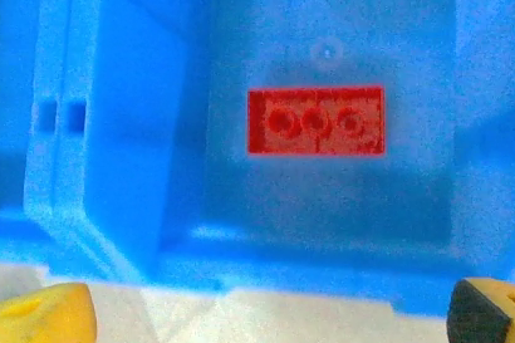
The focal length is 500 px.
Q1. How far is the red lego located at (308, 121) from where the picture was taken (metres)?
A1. 0.233m

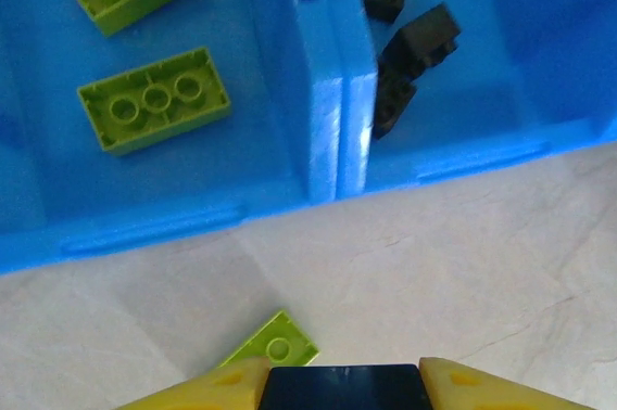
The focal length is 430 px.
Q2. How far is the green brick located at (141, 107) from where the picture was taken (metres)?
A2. 0.210m

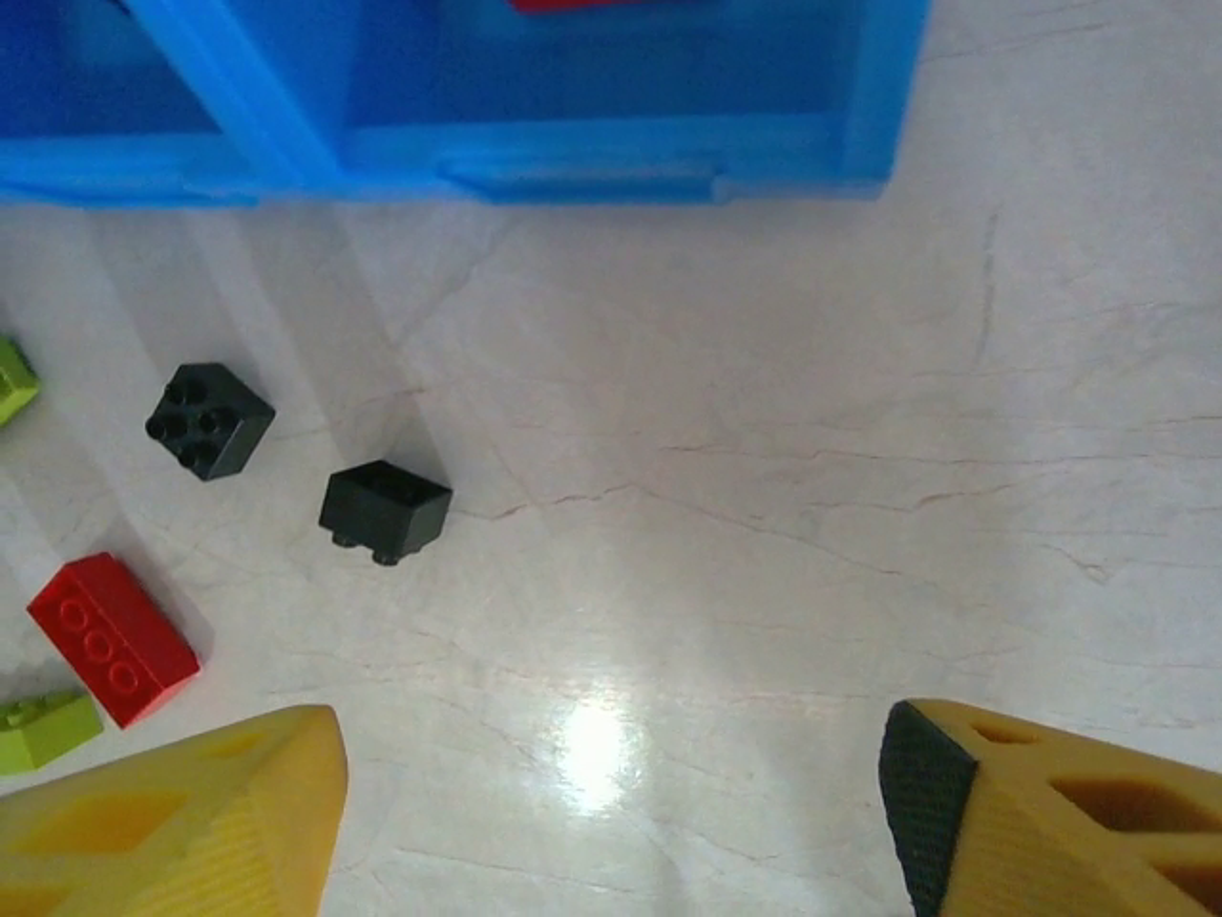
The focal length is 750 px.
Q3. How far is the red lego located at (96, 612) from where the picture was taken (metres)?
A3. 0.295m

